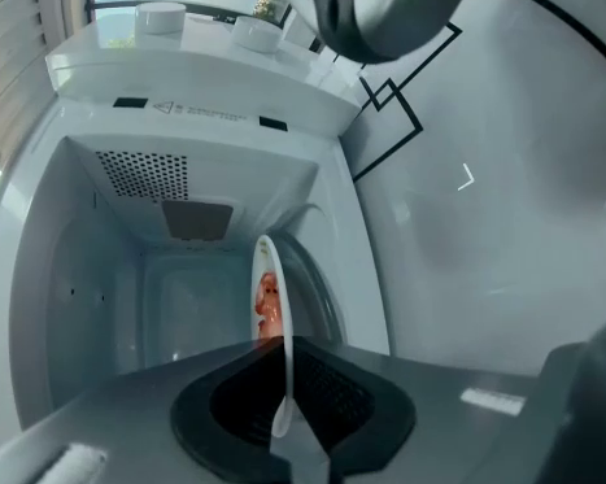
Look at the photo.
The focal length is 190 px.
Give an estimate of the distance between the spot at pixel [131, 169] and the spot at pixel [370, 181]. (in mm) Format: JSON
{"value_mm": 185}
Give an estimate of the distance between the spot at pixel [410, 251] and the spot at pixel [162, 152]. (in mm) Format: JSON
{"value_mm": 178}
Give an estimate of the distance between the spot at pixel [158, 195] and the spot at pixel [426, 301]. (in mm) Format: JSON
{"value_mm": 219}
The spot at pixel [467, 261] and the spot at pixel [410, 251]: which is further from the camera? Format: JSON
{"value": "spot at pixel [410, 251]"}
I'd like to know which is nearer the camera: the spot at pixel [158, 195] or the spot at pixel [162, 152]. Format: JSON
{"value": "spot at pixel [162, 152]"}
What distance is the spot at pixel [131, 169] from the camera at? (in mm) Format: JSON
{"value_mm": 103}
